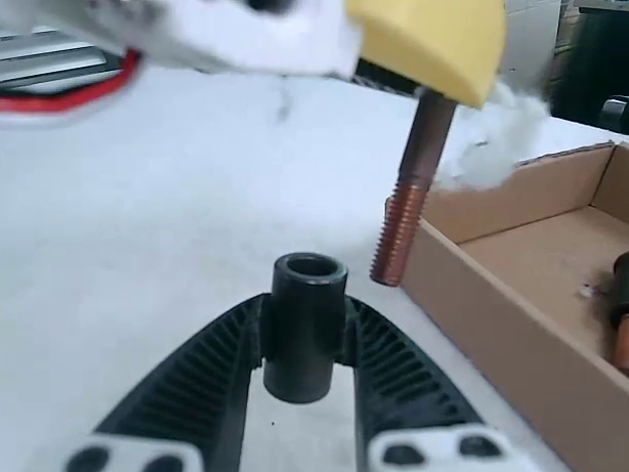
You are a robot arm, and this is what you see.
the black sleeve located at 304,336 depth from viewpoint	112 mm
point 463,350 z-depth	189 mm
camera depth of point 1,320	204 mm
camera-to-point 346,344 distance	112 mm
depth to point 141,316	208 mm
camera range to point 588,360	137 mm
